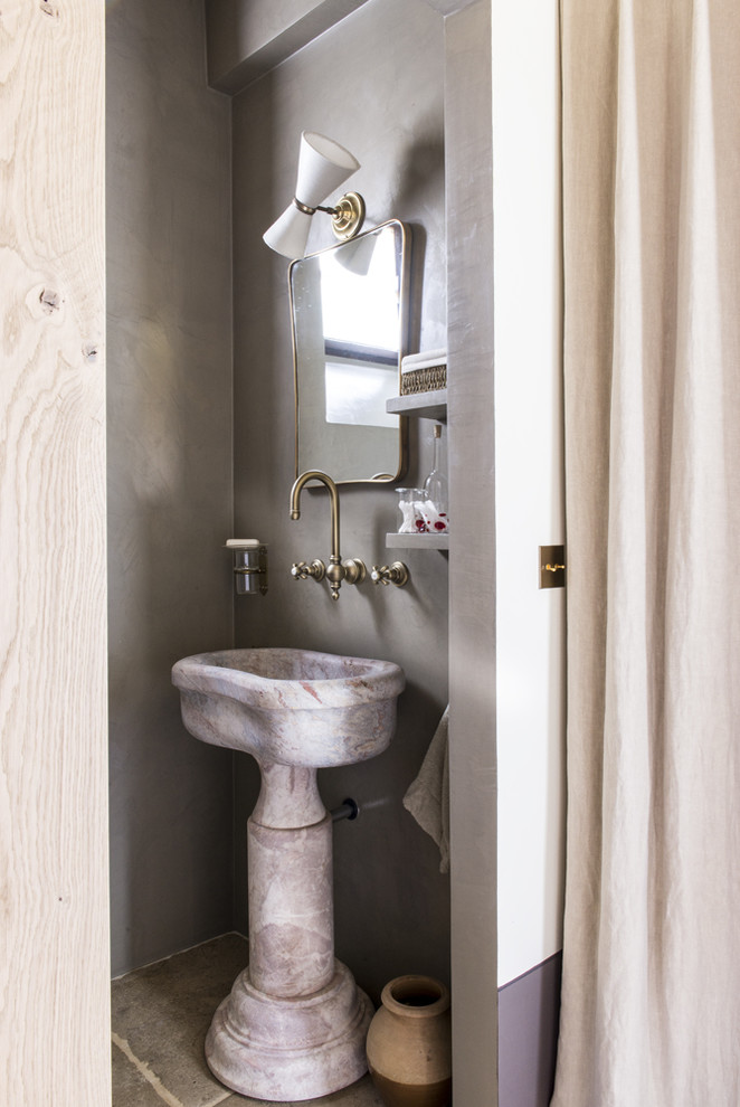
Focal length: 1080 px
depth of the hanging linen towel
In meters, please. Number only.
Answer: 2.08
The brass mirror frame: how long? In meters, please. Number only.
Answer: 0.55
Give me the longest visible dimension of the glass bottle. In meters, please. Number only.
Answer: 0.23
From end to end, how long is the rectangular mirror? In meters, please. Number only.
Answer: 0.56
